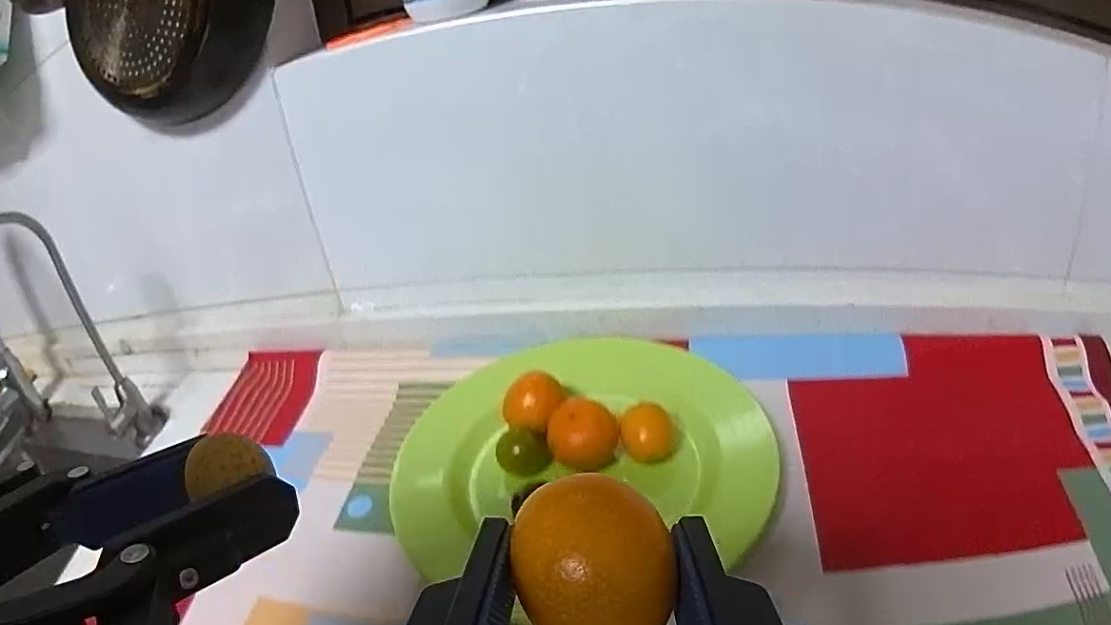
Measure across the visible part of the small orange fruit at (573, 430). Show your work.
Real span ~ 4.0 cm
Edges: (548, 420), (616, 447)
Apparent span = sqrt((616 - 548)**2 + (447 - 420)**2) = 73 px
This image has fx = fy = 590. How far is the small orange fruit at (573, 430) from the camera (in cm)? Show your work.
Distance from the camera = focal length * real span / apparent span = 590 * 4.0 / 73 = 32.3 cm
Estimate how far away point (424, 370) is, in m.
0.422
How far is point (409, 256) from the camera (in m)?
0.412
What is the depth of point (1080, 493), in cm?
26.7
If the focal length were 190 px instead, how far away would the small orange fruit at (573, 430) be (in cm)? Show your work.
Distance from the camera = focal length * real span / apparent span = 190 * 4.0 / 73 = 10.4 cm
